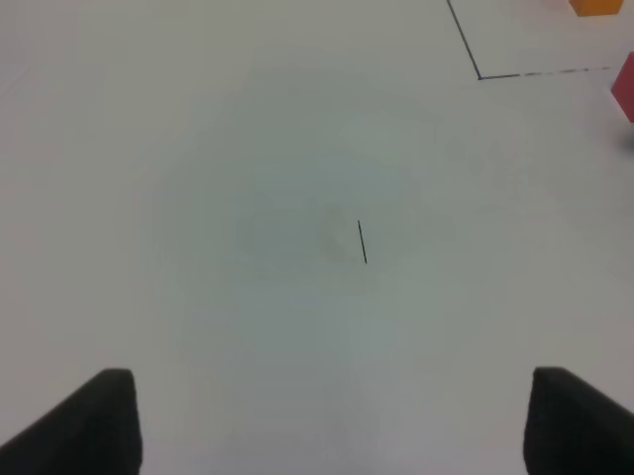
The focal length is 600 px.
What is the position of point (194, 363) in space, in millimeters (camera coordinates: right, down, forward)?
(-79, 75, 371)

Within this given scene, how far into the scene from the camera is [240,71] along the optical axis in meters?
0.53

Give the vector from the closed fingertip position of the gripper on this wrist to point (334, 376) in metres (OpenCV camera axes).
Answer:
(0.004, 0.052, 0.241)

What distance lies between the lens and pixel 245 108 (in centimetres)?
50.6

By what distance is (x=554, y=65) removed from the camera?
52.9cm

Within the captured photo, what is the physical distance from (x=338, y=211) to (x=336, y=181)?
0.03 m

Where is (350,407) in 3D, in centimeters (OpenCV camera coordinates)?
(1.6, 9.7, 35.3)

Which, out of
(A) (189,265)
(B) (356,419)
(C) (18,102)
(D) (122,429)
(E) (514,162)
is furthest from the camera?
(C) (18,102)

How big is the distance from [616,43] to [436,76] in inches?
6.71

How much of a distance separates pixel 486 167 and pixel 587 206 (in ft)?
0.25

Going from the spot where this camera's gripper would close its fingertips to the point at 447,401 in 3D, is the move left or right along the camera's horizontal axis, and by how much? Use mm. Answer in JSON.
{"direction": "right", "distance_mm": 70}

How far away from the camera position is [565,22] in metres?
0.56

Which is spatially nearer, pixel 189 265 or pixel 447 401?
pixel 447 401

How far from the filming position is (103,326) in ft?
1.27

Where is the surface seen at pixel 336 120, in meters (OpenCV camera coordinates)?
(0.011, -0.100, 0.496)

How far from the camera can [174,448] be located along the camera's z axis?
0.34m

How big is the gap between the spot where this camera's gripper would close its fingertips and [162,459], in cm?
25.0

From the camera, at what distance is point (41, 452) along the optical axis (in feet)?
0.29

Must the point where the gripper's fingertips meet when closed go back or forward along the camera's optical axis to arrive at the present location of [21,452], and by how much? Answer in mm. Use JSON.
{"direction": "back", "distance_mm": 36}

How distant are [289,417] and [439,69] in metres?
0.33

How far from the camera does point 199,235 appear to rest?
16.90 inches

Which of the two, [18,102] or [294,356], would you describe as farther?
[18,102]

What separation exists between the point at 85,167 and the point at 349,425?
11.20 inches

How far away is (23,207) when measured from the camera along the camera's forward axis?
17.59 inches

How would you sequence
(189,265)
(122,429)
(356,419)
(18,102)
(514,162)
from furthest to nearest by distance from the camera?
(18,102)
(514,162)
(189,265)
(356,419)
(122,429)

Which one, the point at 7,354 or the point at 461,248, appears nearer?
the point at 7,354

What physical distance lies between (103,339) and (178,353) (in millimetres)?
49
